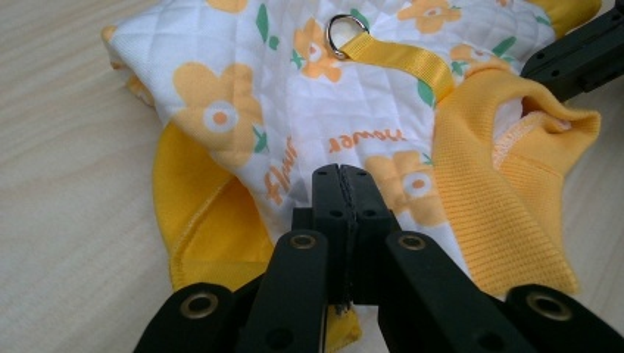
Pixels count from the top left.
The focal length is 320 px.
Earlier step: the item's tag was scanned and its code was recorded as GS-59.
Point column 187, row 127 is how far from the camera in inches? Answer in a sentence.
I'd estimate 3 inches.
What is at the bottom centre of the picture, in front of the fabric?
It is a black two-fingered gripper with its fingers close together.
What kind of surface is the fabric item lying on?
It is lying on a light-coloured surface with a wood-grain look.
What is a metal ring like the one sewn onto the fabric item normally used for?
It is normally used for clipping or attaching something, such as a leash or a hook.
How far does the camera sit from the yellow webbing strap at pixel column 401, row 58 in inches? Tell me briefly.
Close to 5 inches.
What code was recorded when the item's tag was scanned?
The recorded code was GS-59.
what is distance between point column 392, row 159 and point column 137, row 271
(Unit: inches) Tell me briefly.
About 4 inches.
